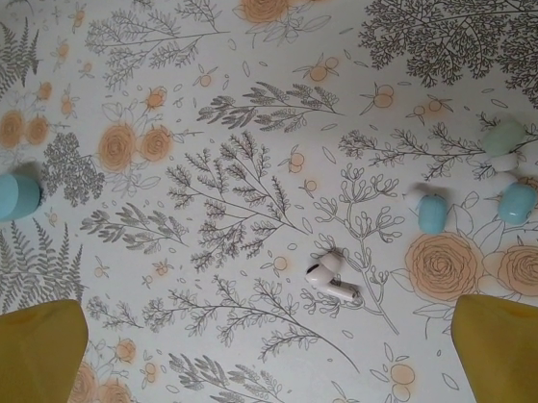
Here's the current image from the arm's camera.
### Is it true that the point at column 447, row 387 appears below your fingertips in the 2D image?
yes

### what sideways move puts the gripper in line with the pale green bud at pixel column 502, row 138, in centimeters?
right 12.5 centimeters

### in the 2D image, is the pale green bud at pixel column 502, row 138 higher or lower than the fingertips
higher

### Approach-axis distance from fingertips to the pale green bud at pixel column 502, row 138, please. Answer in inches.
roughly 4.5 inches

